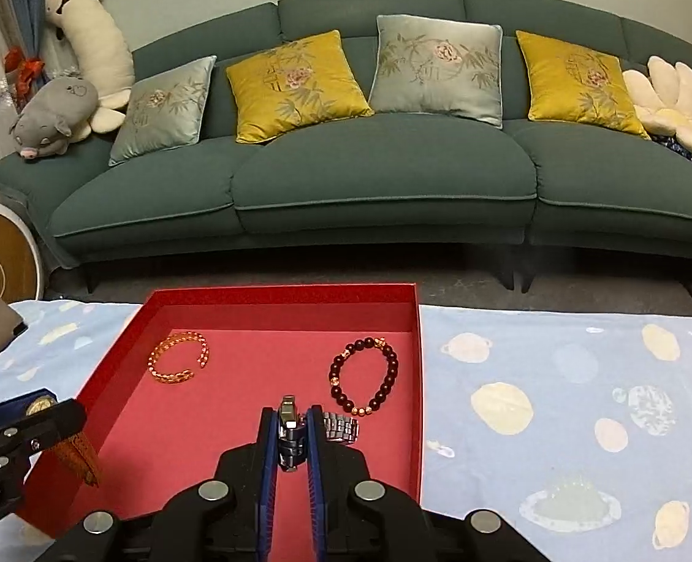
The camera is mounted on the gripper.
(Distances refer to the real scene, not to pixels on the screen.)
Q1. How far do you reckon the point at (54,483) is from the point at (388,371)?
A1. about 261 mm

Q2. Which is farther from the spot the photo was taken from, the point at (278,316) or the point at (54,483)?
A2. the point at (278,316)

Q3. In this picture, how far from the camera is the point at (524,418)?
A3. about 230 mm

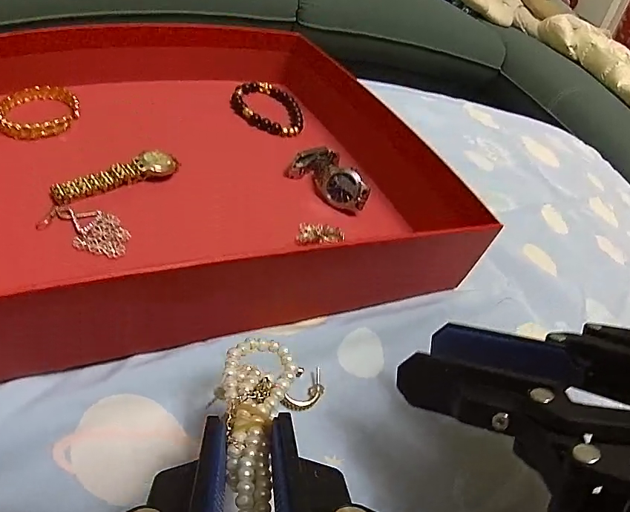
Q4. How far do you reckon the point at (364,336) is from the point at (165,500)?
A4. about 139 mm

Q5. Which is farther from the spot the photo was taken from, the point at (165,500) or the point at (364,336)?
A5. the point at (364,336)

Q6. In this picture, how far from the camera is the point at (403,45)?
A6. about 1011 mm

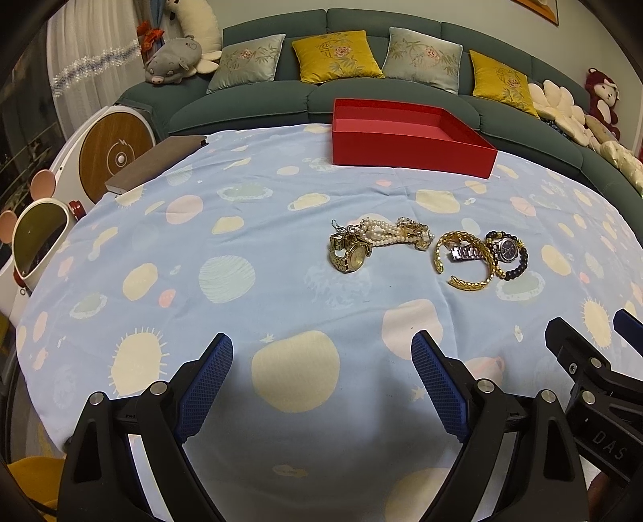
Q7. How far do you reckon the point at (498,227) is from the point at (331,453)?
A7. about 266 mm

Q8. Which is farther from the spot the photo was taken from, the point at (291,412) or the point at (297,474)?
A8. the point at (291,412)

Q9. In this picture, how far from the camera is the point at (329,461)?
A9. about 107 mm

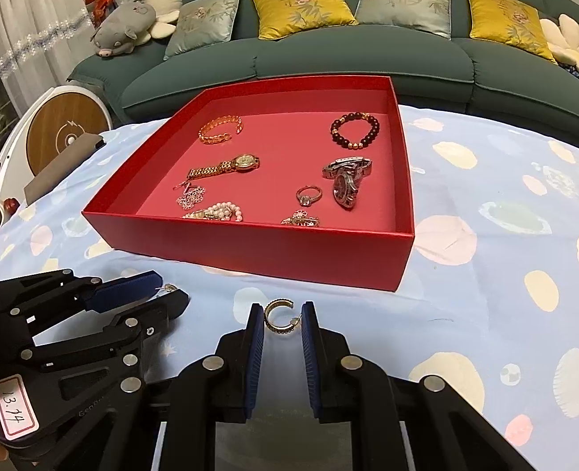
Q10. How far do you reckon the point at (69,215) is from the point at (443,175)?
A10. about 425 mm

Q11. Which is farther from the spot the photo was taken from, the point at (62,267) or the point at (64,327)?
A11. the point at (62,267)

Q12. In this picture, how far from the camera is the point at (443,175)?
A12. about 204 mm

